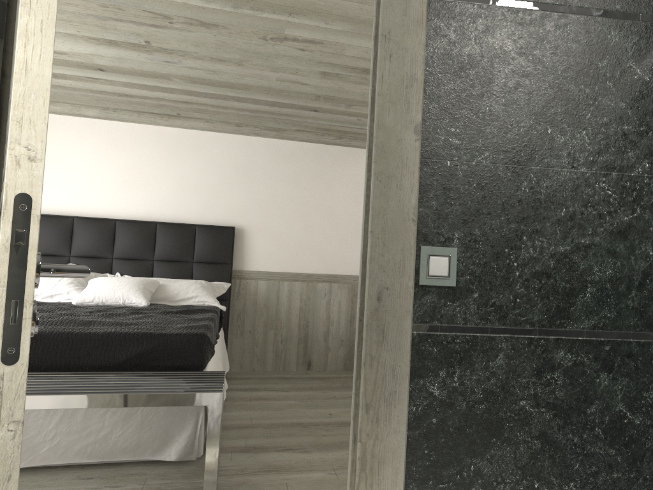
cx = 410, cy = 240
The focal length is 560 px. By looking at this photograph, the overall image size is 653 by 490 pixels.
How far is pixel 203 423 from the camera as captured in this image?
3515mm

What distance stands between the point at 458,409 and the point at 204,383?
1.84m

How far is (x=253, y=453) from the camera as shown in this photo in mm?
3650

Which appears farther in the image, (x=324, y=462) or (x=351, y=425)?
(x=324, y=462)

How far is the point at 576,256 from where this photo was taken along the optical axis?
1914 millimetres

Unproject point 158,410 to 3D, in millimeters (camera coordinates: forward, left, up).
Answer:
(3392, 1533, -1033)

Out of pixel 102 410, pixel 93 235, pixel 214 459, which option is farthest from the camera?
pixel 93 235

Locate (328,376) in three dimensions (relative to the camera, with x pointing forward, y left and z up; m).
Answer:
(6.26, 0.92, -1.53)

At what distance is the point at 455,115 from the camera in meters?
1.88

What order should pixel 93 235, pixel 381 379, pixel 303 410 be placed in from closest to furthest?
1. pixel 381 379
2. pixel 303 410
3. pixel 93 235

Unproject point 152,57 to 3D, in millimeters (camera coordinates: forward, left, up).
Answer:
(4327, 1997, 1421)

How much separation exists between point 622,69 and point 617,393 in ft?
3.71

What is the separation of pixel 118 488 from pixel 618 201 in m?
2.92

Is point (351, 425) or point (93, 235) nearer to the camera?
point (351, 425)

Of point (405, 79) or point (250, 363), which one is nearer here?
point (405, 79)

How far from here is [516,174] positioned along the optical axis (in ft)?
6.24

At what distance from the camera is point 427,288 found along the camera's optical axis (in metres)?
1.85

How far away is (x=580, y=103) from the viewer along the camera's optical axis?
1.94 metres

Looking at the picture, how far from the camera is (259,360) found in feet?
21.0

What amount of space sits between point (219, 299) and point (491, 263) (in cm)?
492

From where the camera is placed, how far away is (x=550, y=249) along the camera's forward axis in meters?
1.90

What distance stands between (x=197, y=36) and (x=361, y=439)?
126 inches

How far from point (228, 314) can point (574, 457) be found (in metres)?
5.01
